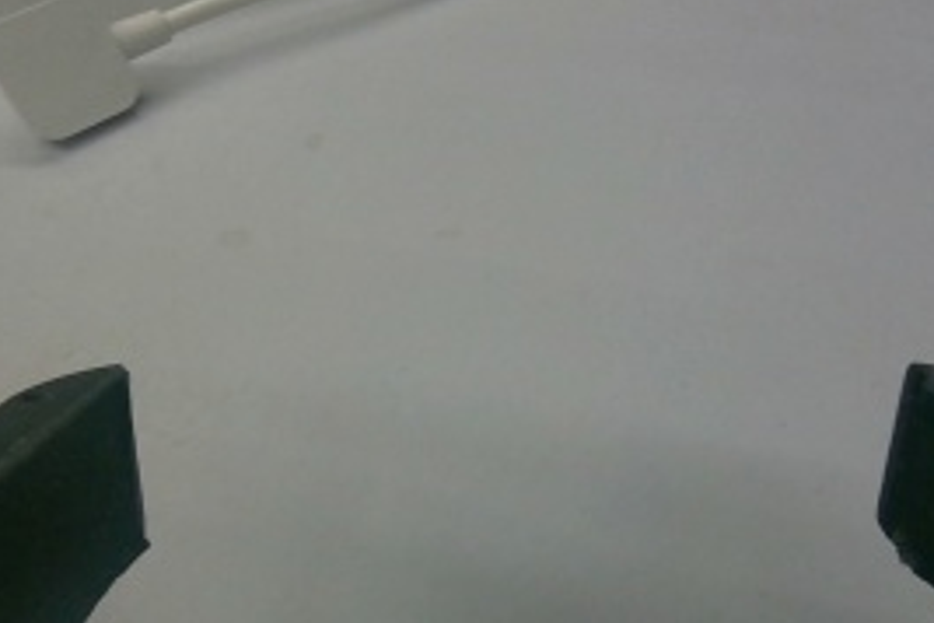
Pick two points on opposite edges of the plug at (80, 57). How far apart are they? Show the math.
True span ≈ 5.1 cm
Endpoints: (5, 92), (158, 21)
Span in the image = √((158 − 5)² + (92 − 21)²) = 169 px
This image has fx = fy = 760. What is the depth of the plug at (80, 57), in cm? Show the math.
Distance = focal length × true span ÷ span in the image = 760 × 5.1 ÷ 169 = 22.9 cm
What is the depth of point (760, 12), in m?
0.252
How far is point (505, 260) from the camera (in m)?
0.195
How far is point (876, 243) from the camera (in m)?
0.189
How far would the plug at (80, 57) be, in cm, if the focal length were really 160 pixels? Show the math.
Distance = focal length × true span ÷ span in the image = 160 × 5.1 ÷ 169 = 4.8 cm
